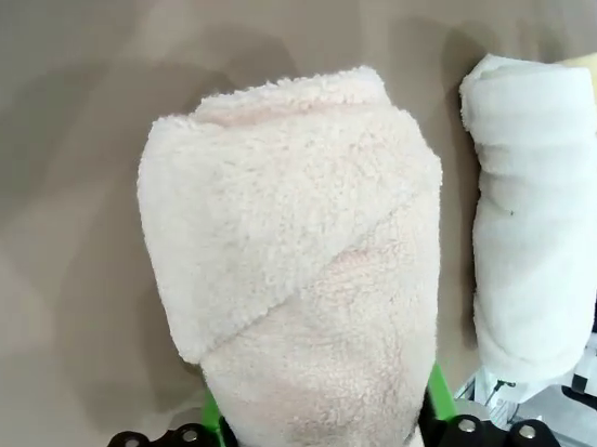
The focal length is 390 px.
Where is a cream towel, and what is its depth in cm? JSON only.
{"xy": [288, 197], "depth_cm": 7.7}
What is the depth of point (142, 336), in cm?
12.3
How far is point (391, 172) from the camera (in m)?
0.08
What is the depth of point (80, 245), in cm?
10.4
